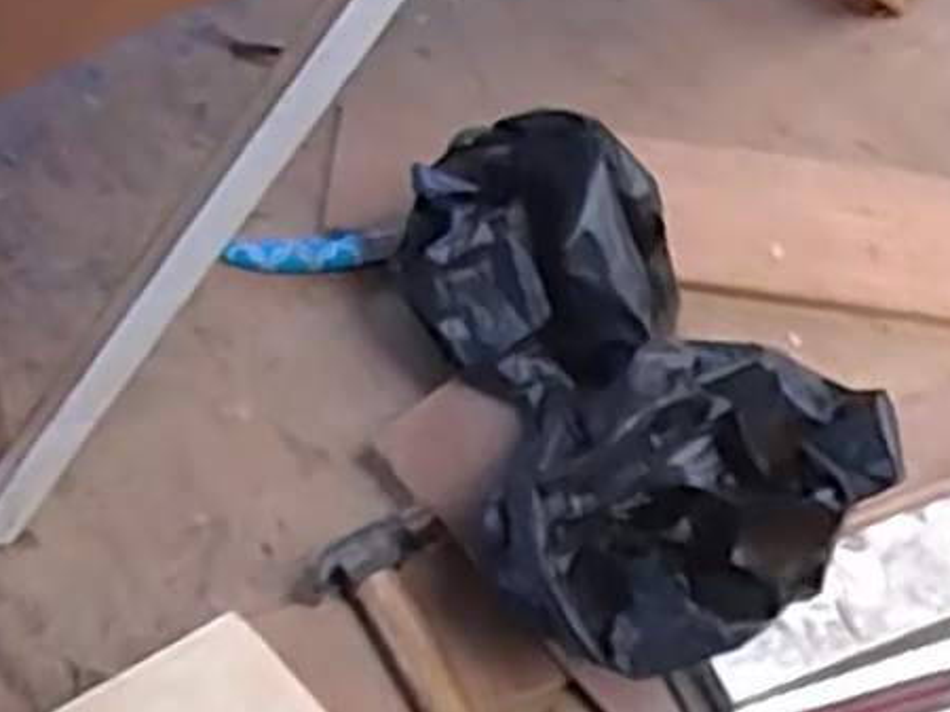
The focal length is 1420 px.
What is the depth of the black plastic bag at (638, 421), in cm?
76.7
